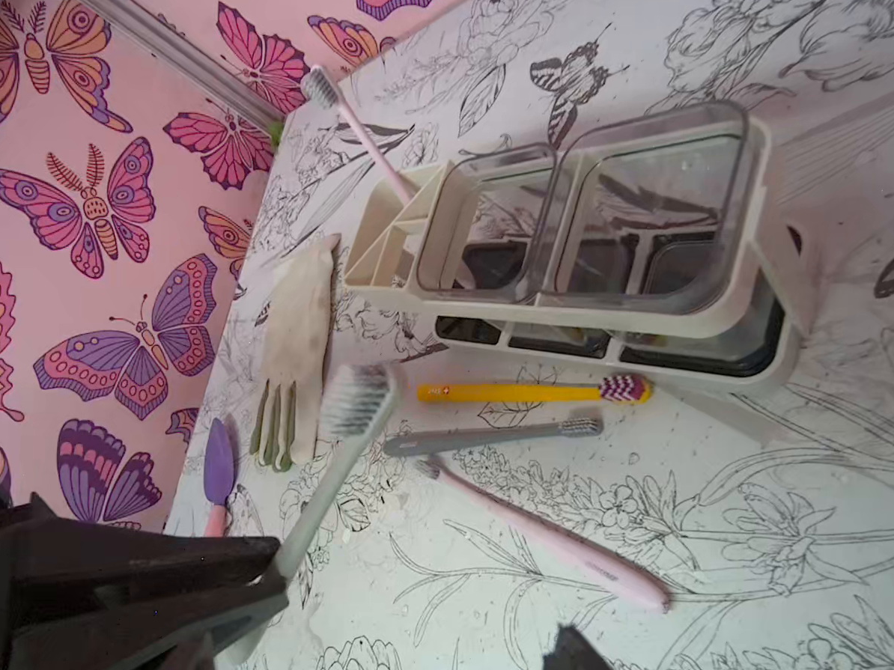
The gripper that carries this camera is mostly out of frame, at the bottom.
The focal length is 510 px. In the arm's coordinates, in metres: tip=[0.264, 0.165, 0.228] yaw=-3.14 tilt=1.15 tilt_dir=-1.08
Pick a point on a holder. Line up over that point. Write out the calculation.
Holder: at (567, 302)
Going straight down, the gripper lands at: (736, 658)
Error right in the picture ≈ -0.005 m
Error up in the picture ≈ 0.135 m
Picture right, in the arm's axes = (cos(yaw), sin(yaw)) = (cos(-3.14), sin(-3.14)) = (-1.000, -0.002)
Picture up, in the arm's axes = (-sin(yaw), cos(yaw)) = (0.002, -1.000)
Move = error right * picture right + error up * picture up = -0.005 * (-1.000, -0.002) + 0.135 * (0.002, -1.000) = (0.005, -0.135) m
Goal = tip + move = (0.264, 0.165) + (0.005, -0.135) = (0.269, 0.030) m
Distance to move = sqrt(0.005^2 + (-0.135)^2) = 0.135 m
Lined up before the move (within 0.02 m)? 0.135 >= 0.02, so no
